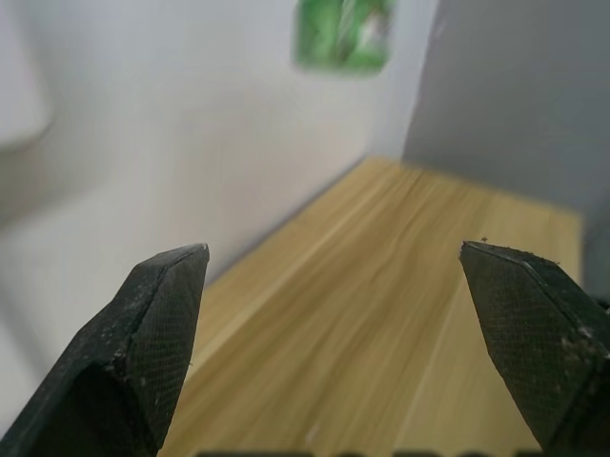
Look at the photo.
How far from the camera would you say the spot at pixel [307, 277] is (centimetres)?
35.0 cm

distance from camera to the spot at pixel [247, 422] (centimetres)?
23.5 cm

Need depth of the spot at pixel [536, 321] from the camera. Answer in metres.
0.071 m

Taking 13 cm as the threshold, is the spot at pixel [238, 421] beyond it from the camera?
Yes

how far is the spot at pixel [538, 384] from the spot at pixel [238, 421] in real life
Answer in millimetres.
207 mm

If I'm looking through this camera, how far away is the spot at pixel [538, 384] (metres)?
0.070 m

